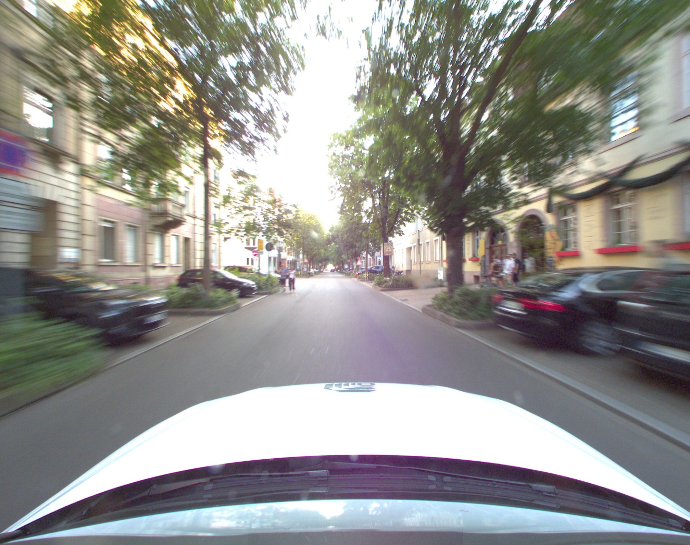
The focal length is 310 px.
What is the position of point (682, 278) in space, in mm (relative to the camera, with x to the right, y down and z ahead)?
(3909, 71, 3638)

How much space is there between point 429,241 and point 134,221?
24248mm

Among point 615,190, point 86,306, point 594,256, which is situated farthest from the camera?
point 594,256

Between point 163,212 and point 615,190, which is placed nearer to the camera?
point 615,190

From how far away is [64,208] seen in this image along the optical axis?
38.4ft

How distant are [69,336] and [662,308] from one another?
24.7 feet

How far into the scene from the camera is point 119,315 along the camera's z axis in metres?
5.89

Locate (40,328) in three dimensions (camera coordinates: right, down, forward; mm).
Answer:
(-4094, 738, 4271)

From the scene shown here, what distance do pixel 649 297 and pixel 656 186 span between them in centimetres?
839

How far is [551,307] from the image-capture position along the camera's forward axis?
510cm

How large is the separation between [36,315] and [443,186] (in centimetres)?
935

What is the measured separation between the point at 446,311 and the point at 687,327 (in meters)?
5.82

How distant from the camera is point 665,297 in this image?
11.8 feet

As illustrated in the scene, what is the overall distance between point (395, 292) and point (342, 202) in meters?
8.71

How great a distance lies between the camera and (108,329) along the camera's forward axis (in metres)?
5.75

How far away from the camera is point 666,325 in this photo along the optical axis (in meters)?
3.44

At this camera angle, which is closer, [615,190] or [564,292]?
[564,292]

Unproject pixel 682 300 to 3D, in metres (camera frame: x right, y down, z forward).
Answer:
(3.65, 0.30, 3.40)

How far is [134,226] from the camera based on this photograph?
1613cm

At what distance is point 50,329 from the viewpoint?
4.37 m

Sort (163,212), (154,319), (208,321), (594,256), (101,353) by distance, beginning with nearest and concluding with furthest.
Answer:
1. (101,353)
2. (154,319)
3. (208,321)
4. (594,256)
5. (163,212)

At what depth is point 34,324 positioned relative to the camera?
4.36m

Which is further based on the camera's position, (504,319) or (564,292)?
(504,319)
